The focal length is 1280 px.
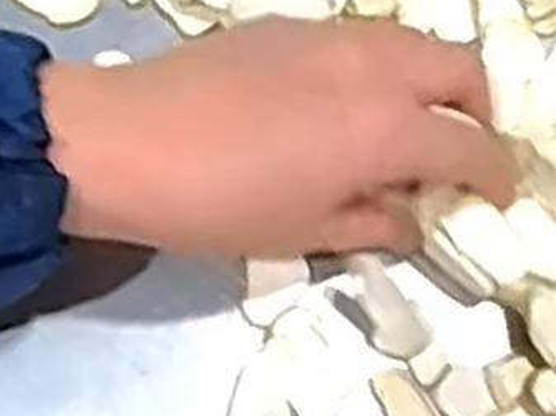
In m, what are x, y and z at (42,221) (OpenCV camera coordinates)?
(-0.063, 0.004, 0.341)

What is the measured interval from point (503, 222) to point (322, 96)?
9.1 centimetres

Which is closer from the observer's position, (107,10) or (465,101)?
(465,101)

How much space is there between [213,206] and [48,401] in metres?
0.099

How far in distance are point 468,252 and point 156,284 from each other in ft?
0.338

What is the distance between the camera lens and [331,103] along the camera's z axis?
0.367m

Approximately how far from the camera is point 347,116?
1.206 feet

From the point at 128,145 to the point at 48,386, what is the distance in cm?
10.3

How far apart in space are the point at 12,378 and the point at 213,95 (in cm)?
12.2

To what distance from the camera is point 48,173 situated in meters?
0.340

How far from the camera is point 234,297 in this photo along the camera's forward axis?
0.427 m

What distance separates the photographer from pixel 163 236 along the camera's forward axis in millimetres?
361

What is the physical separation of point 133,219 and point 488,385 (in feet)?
0.449

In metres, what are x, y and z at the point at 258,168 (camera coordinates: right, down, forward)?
(-0.006, -0.011, 0.363)

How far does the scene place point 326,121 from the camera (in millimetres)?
367

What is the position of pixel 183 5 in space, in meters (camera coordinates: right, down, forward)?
(-0.034, -0.072, 0.452)

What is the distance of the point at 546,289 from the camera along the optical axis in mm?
423

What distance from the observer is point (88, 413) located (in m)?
0.415

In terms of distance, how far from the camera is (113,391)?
1.368 ft
